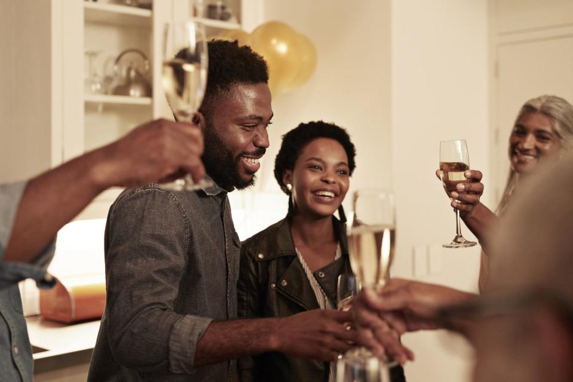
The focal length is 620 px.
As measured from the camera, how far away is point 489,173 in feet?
11.7

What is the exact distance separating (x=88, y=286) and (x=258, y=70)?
5.15 feet

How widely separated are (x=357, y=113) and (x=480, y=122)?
0.89m

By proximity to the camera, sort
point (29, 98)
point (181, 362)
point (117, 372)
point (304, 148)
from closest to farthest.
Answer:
point (181, 362) < point (117, 372) < point (304, 148) < point (29, 98)

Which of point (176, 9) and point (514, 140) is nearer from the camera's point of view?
point (514, 140)

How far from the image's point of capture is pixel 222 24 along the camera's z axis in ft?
10.4

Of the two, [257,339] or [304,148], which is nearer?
[257,339]

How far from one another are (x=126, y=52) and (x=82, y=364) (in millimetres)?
1422

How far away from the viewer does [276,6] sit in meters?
3.38

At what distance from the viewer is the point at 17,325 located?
1.17 metres

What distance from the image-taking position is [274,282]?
1821 mm

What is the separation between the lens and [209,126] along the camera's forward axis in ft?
4.90

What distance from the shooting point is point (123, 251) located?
1.18 metres

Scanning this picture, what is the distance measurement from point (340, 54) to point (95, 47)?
46.5 inches

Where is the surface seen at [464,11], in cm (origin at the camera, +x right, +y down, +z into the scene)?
(97, -98, 340)

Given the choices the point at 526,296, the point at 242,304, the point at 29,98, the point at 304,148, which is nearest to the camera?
the point at 526,296

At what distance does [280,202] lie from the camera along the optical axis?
3.28m

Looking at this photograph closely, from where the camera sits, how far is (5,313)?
1.13 m

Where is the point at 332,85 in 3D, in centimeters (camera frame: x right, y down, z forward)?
(23, -54, 318)

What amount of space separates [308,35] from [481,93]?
3.48ft

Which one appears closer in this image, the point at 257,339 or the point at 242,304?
the point at 257,339

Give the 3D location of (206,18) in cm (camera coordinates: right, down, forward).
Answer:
(-41, -88, 319)

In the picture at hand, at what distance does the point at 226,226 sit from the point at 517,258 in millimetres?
1055
